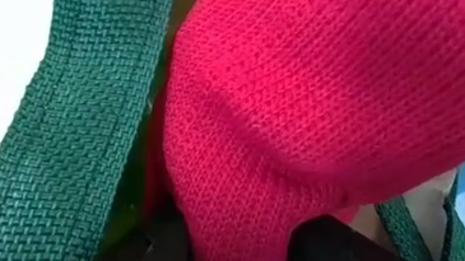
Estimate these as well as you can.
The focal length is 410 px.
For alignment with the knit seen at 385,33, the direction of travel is right.
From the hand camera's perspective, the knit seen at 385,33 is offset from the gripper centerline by 0.05 m up.
